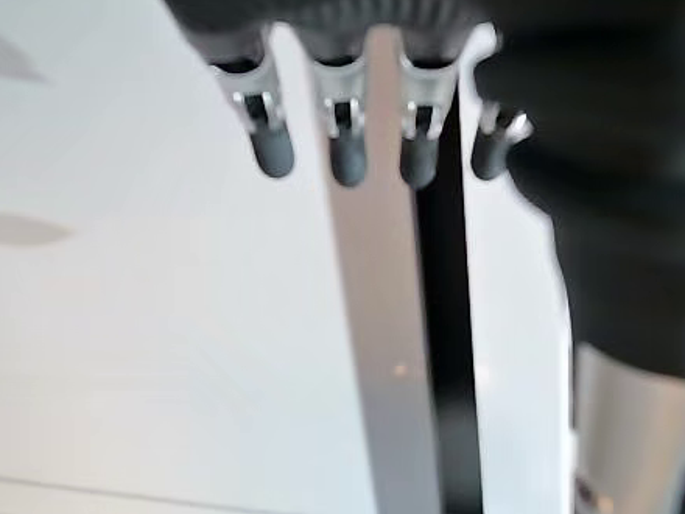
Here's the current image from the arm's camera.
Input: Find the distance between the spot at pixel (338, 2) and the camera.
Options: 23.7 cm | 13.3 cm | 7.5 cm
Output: 7.5 cm
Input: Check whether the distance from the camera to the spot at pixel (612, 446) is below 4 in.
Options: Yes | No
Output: Yes
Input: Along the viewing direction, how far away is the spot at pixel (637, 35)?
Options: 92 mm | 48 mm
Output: 48 mm
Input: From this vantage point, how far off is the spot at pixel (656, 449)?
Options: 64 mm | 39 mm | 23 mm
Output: 64 mm
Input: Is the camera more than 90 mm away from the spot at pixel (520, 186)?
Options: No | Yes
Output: No
